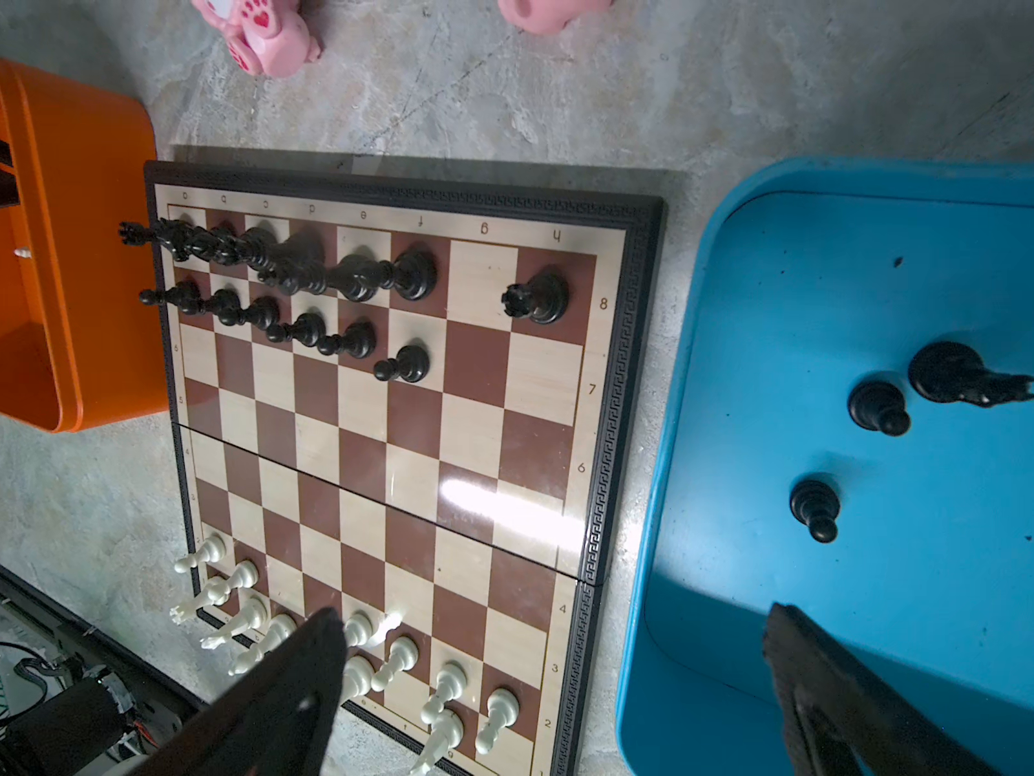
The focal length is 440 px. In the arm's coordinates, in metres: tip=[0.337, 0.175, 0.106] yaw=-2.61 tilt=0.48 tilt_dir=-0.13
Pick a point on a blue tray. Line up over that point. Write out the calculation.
Blue tray: pixel (985, 572)
Going straight down, the gripper lands at: (637, 469)
Error right in the image ≈ 0.116 m
Error up in the image ≈ -0.017 m
Image right, in the arm's axes = (cos(yaw), sin(yaw)) = (cos(-2.61), sin(-2.61)) = (-0.862, -0.507)
Image up, in the arm's axes = (-sin(yaw), cos(yaw)) = (0.507, -0.862)
Move = error right · image right + error up · image up = 0.116 · (-0.862, -0.507) + (-0.017) · (0.507, -0.862) = (-0.109, -0.044) m
New position = tip + move = (0.337, 0.175) + (-0.109, -0.044) = (0.228, 0.131) m
Distance to move = √((-0.109)² + (-0.044)²) = 0.118 m
Already lined up (within 0.02 m)? 0.118 ≥ 0.02, so no
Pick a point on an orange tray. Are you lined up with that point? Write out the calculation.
Orange tray: pixel (68, 378)
Going straight down, the gripper lands at: (637, 469)
Error right in the image ≈ -0.305 m
Error up in the image ≈ 0.026 m
Image right, in the arm's axes = (cos(yaw), sin(yaw)) = (cos(-2.61), sin(-2.61)) = (-0.862, -0.507)
Image up, in the arm's axes = (-sin(yaw), cos(yaw)) = (0.507, -0.862)
Move = error right · image right + error up · image up = -0.305 · (-0.862, -0.507) + 0.026 · (0.507, -0.862) = (0.276, 0.132) m
New position = tip + move = (0.337, 0.175) + (0.276, 0.132) = (0.613, 0.307) m
Distance to move = √(0.276² + 0.132²) = 0.306 m
Lined up (within 0.02 m)? 0.306 ≥ 0.02, so no
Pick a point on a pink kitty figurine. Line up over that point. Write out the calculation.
Pink kitty figurine: pixel (266, 33)
Going straight down, the gripper lands at: (637, 469)
Error right in the image ≈ -0.150 m
Error up in the image ≈ 0.166 m
Image right, in the arm's axes = (cos(yaw), sin(yaw)) = (cos(-2.61), sin(-2.61)) = (-0.862, -0.507)
Image up, in the arm's axes = (-sin(yaw), cos(yaw)) = (0.507, -0.862)
Move = error right · image right + error up · image up = -0.150 · (-0.862, -0.507) + 0.166 · (0.507, -0.862) = (0.213, -0.067) m
New position = tip + move = (0.337, 0.175) + (0.213, -0.067) = (0.550, 0.108) m
Distance to move = √(0.213² + (-0.067)²) = 0.223 m
Already lined up (within 0.02 m)? 0.223 ≥ 0.02, so no
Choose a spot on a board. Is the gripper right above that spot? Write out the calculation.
Board: pixel (421, 502)
Going straight down, the gripper lands at: (637, 469)
Error right in the image ≈ -0.100 m
Error up in the image ≈ -0.025 m
Image right, in the arm's axes = (cos(yaw), sin(yaw)) = (cos(-2.61), sin(-2.61)) = (-0.862, -0.507)
Image up, in the arm's axes = (-sin(yaw), cos(yaw)) = (0.507, -0.862)
Move = error right · image right + error up · image up = -0.100 · (-0.862, -0.507) + (-0.025) · (0.507, -0.862) = (0.074, 0.072) m
New position = tip + move = (0.337, 0.175) + (0.074, 0.072) = (0.411, 0.247) m
Distance to move = √(0.074² + 0.072²) = 0.103 m
Lined up (within 0.02 m)? 0.103 ≥ 0.02, so no
